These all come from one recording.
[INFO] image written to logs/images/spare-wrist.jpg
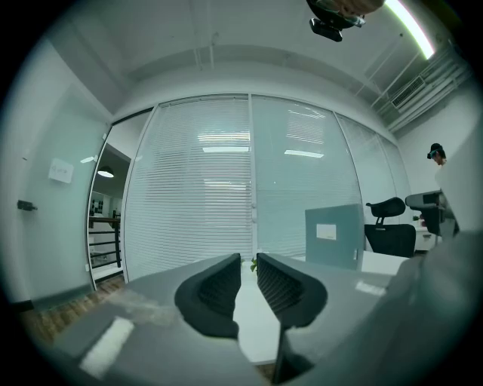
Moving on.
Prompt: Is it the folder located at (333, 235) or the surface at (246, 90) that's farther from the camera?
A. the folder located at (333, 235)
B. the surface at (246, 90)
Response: B

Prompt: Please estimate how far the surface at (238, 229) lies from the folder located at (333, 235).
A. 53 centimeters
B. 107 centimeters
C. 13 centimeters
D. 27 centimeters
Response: A

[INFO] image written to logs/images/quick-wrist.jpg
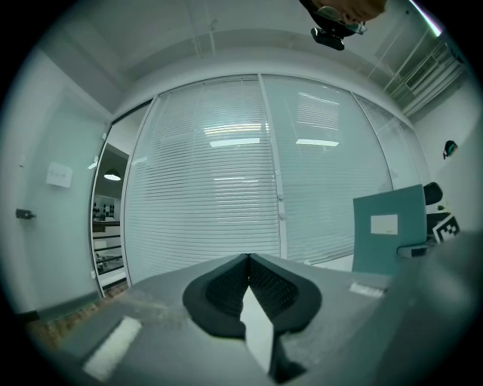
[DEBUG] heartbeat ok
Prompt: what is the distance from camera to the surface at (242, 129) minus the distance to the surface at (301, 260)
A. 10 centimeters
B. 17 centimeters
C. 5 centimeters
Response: B

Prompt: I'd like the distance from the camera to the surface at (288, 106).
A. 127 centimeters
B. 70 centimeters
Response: B

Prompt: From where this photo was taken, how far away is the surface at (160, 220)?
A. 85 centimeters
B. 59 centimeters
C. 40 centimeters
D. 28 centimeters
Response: B

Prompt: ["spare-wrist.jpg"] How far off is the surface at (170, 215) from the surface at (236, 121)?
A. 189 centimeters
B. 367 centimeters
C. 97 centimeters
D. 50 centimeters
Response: C

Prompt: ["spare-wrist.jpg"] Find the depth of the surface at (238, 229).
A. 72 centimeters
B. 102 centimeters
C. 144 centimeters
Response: A

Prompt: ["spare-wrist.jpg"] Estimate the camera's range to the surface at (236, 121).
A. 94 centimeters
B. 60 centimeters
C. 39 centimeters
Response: A

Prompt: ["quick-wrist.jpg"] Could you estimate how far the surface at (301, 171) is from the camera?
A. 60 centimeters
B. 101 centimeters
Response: A

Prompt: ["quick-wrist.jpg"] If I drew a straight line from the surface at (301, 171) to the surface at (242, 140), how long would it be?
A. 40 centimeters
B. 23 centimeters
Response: A

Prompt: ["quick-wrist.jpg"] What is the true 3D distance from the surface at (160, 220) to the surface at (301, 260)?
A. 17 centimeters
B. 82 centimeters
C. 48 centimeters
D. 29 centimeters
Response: B

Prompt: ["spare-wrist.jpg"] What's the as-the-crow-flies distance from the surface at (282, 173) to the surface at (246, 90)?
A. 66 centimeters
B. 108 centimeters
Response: B

